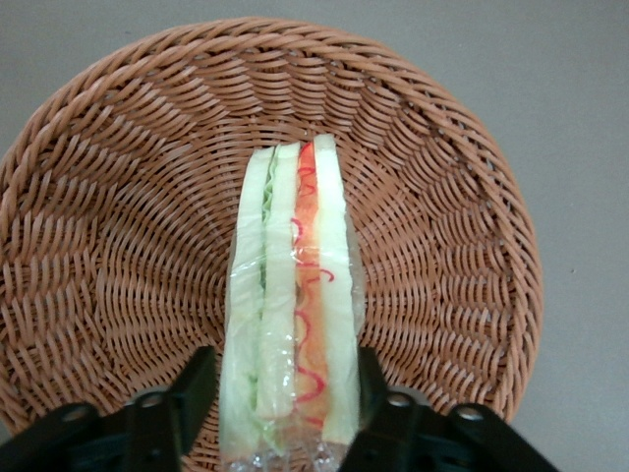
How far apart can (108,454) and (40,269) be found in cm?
15.2

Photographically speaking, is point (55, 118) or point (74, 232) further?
point (74, 232)

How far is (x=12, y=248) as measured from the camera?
19.5cm

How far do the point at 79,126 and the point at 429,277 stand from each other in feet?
0.692

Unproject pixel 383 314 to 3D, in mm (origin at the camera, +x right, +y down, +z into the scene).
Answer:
(41, 45, 237)

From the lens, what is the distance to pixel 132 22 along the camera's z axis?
22.8 cm

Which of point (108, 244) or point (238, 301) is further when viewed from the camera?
point (108, 244)

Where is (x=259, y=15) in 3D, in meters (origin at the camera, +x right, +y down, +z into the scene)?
(-0.035, -0.138, 0.232)

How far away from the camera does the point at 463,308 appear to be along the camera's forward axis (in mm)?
228

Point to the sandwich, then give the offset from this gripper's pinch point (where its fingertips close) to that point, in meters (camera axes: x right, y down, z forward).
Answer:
(292,295), offset (0.003, -0.032, -0.017)

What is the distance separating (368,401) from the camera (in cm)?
12.2

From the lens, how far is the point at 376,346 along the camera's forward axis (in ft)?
0.784

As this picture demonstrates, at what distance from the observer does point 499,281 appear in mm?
204

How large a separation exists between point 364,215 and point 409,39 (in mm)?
114

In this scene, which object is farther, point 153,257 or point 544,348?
point 544,348

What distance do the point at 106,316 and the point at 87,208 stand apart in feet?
0.223

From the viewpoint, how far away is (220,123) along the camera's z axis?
0.220 metres

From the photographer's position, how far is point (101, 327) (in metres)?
0.239

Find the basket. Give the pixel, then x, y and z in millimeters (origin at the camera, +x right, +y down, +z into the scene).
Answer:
[88,246], at (-137, 3, 228)
